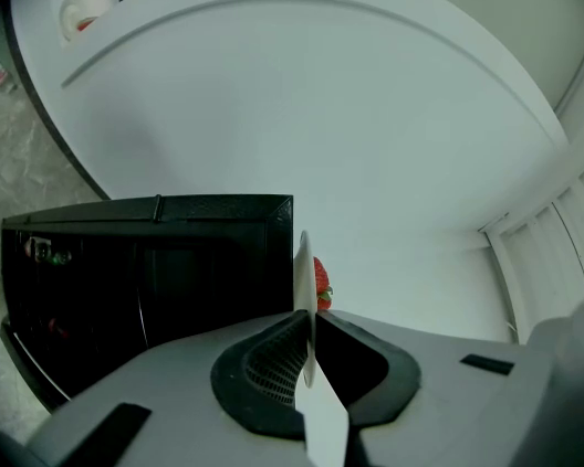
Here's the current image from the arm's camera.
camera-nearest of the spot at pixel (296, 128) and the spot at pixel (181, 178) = The spot at pixel (296, 128)
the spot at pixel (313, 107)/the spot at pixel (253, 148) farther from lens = The spot at pixel (253, 148)
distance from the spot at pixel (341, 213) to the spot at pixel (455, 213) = 76.7 centimetres
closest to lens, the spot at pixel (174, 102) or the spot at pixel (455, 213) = The spot at pixel (174, 102)
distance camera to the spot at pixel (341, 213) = 76.8 centimetres
